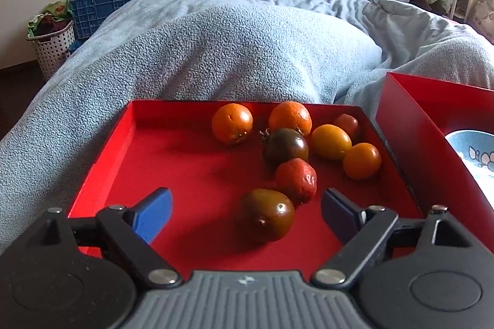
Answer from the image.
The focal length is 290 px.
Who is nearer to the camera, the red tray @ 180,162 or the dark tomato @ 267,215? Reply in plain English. The red tray @ 180,162 and the dark tomato @ 267,215 differ in depth, and the closer of them is the dark tomato.
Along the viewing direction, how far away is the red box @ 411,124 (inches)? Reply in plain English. The camera is separated from the red box @ 411,124 by 9.5 in.
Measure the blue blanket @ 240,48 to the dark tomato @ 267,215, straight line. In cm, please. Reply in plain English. The estimated distance from the dark tomato @ 267,215 to the blue blanket @ 240,48 is 17.9 cm.
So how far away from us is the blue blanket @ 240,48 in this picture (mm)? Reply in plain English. The depth of the blue blanket @ 240,48 is 284 mm.
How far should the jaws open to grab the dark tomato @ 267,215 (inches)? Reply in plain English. The estimated width of the dark tomato @ 267,215 is 1.4 in.
